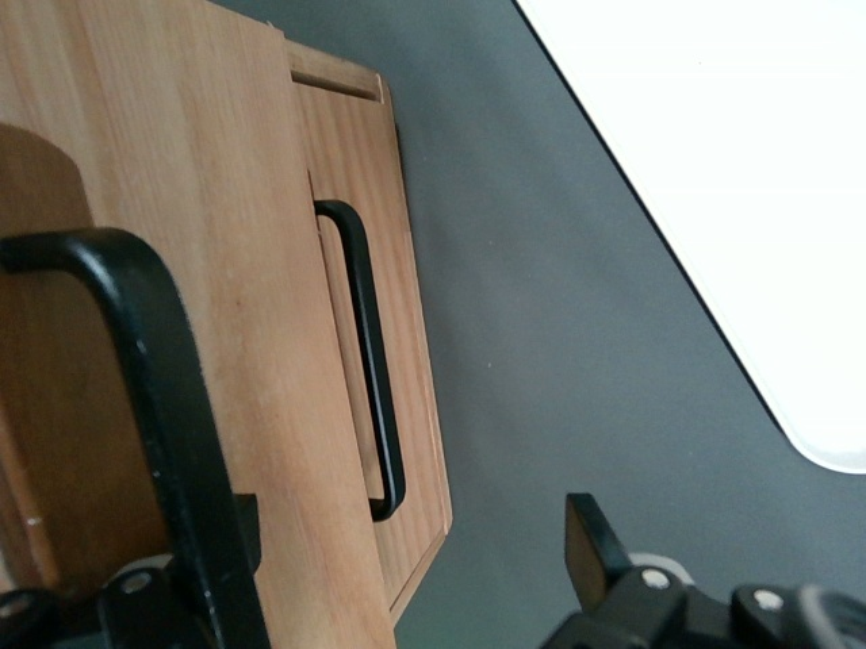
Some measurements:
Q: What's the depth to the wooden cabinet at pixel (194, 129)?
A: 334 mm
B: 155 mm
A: B: 155 mm
